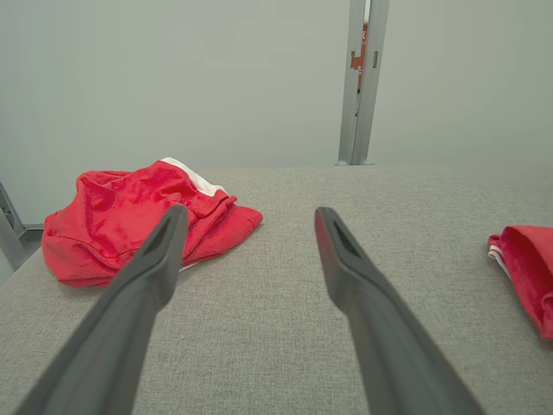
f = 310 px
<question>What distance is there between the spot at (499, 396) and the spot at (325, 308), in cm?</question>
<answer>about 11.5 cm</answer>
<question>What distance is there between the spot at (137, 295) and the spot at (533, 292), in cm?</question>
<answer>about 27.8 cm</answer>
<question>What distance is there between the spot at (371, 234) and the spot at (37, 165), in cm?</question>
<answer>about 88.3 cm</answer>
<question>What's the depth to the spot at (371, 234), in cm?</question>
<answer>about 32.3 cm</answer>
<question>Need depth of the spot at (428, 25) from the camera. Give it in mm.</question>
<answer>about 663 mm</answer>
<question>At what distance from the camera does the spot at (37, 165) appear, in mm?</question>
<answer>about 767 mm</answer>
